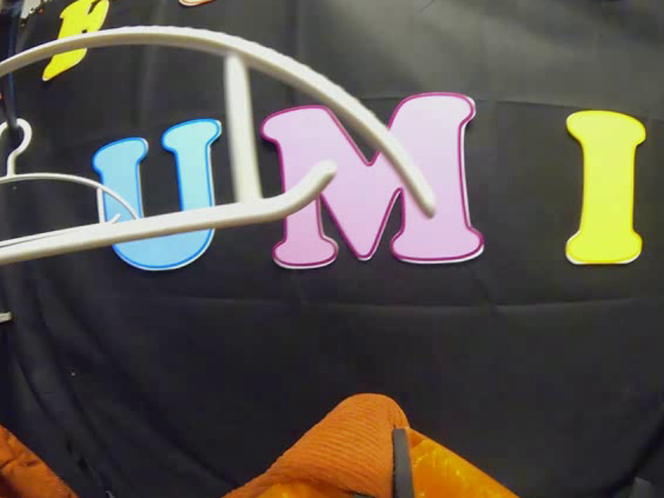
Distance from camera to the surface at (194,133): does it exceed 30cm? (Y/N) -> Y
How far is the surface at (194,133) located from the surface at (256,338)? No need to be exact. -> ~44cm
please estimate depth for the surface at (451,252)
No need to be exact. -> ~58cm
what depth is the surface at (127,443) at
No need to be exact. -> ~83cm
